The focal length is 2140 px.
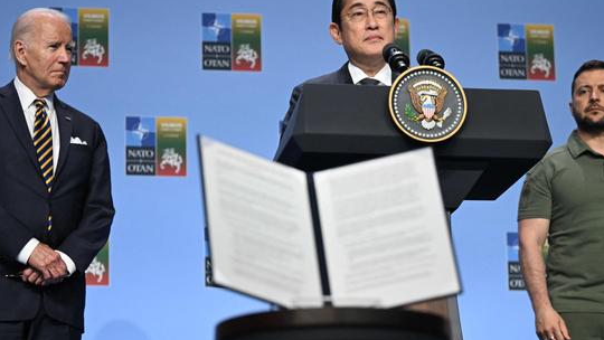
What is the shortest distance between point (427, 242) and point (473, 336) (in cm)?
592

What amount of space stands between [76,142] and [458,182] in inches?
68.1

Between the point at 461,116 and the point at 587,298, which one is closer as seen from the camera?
the point at 461,116

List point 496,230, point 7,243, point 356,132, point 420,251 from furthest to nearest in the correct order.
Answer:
point 496,230 → point 7,243 → point 356,132 → point 420,251

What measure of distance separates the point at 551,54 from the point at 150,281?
220cm

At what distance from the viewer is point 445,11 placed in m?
9.53

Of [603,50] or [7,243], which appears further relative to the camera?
[603,50]

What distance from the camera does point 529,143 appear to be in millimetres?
4670

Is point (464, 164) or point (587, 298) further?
point (587, 298)

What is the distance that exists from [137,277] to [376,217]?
554cm

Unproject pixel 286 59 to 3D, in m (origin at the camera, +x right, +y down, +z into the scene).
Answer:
(-0.06, -0.47, 9.16)

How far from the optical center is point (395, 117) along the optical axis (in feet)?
15.0

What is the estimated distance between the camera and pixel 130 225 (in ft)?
28.2

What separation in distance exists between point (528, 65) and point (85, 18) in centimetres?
199

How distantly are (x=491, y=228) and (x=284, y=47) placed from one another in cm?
118

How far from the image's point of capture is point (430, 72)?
4.74 metres

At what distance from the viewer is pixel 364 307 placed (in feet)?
9.38

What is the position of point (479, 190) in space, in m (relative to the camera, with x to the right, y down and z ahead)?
(0.42, 0.05, 5.02)

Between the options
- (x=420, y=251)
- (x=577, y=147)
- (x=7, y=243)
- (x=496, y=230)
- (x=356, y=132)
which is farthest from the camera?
(x=496, y=230)

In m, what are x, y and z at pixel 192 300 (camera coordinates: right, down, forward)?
(-0.44, 0.52, 8.56)

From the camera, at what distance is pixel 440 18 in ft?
31.2

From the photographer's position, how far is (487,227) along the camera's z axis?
360 inches

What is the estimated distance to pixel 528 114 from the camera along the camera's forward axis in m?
4.74
